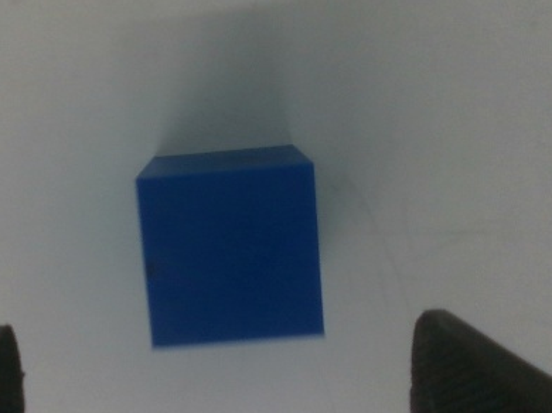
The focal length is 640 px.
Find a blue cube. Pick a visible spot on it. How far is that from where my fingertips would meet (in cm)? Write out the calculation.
Where the fingertips would meet: pixel (223, 370), depth ≈ 11.9 cm
Blue cube: pixel (228, 227), depth ≈ 17.0 cm
Forward = object depth - fingertip depth = 17.0 - 11.9 = 5.1 cm
Right of the fingertips ≈ 0.3 cm
Down from the fingertips ≈ -2.5 cm
Straight-line distance = √(forward² + right² + down²) = √(5.1² + 0.3² + (-2.5)²) = 5.7 cm
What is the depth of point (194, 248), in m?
0.170
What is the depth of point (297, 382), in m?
0.230
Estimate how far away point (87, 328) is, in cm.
22.7
